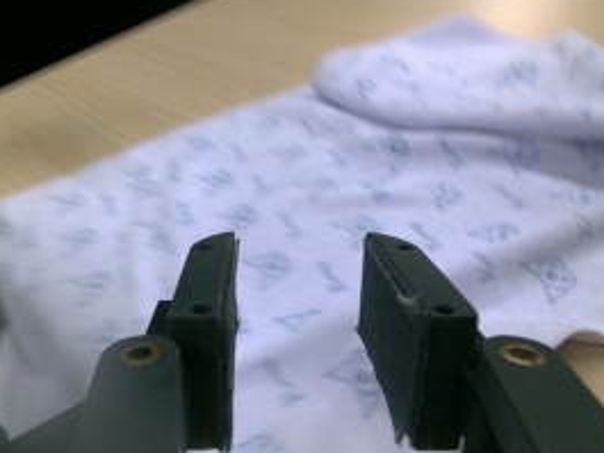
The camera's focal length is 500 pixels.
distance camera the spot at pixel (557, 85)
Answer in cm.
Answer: 38.4 centimetres.
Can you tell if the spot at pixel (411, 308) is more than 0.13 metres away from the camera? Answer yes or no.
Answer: No.
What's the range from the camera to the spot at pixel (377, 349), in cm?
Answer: 9.6 centimetres.
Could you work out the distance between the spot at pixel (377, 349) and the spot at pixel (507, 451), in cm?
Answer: 3.7 centimetres.
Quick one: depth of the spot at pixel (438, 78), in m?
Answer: 0.446 metres.
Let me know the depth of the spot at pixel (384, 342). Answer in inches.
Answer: 3.6 inches.
